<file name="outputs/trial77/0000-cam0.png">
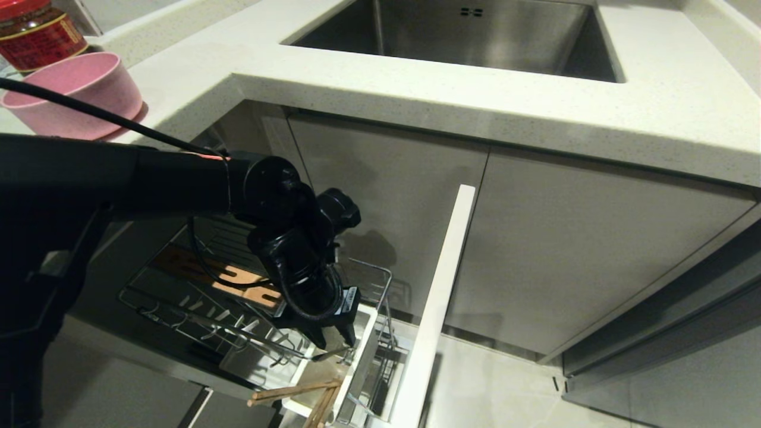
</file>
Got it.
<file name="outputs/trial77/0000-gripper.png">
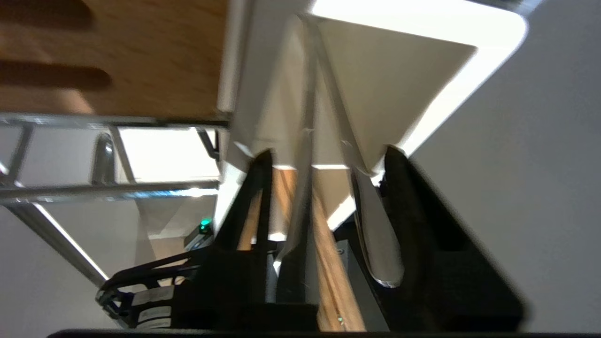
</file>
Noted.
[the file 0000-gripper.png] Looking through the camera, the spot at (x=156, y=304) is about 407 millimeters away.
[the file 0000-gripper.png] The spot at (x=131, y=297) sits 421 millimeters from the camera.
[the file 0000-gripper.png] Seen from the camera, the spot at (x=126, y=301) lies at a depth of 421 millimeters.
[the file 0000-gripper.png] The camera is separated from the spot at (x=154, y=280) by 419 millimeters.
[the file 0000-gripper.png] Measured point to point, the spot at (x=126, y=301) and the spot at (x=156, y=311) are 55 millimeters apart.
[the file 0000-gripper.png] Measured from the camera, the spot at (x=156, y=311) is 402 millimeters away.
